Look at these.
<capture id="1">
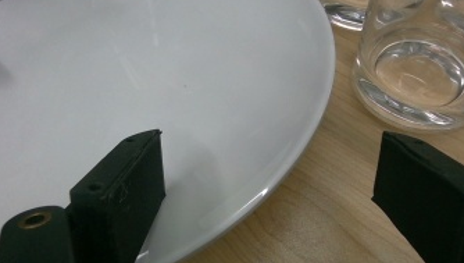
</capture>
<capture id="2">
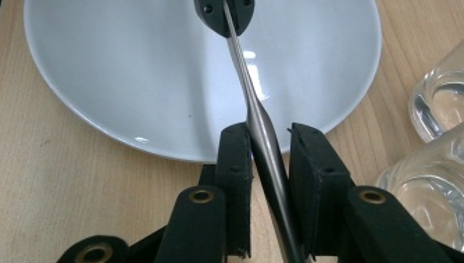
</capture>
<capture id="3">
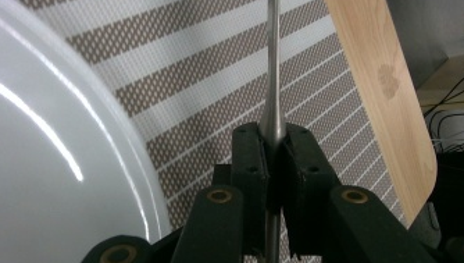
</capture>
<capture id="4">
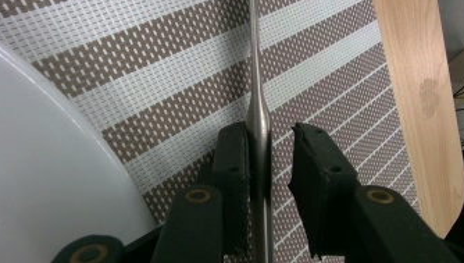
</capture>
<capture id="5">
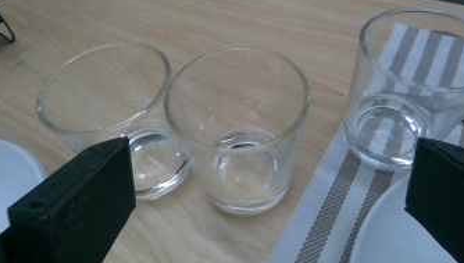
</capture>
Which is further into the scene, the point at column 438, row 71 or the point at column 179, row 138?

point at column 438, row 71

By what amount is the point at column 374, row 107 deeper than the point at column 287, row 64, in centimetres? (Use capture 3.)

4.1

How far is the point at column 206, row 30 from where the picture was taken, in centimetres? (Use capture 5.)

33.8

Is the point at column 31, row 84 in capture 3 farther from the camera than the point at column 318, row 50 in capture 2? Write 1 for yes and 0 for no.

0

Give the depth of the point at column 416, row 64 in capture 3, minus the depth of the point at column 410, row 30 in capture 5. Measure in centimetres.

119.5

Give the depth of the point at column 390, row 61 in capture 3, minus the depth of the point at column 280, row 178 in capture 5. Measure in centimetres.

4.2

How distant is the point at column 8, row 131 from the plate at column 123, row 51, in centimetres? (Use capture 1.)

6.7

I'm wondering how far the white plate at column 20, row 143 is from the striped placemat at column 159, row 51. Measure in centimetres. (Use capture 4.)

4.4

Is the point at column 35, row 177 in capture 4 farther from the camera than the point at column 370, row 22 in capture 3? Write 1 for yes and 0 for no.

0

